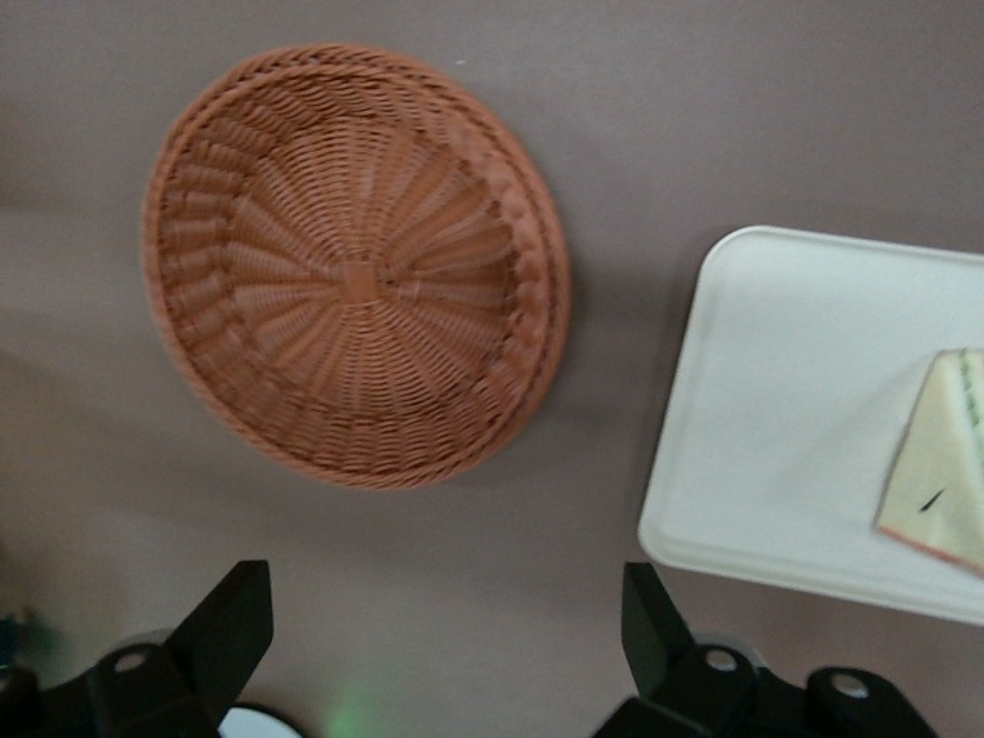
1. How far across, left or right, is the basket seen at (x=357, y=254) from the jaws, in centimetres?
8.5 to the left
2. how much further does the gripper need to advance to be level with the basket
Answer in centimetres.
28.0
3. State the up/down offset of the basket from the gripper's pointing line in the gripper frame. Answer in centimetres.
9.4 up
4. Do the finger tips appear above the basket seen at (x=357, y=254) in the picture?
no
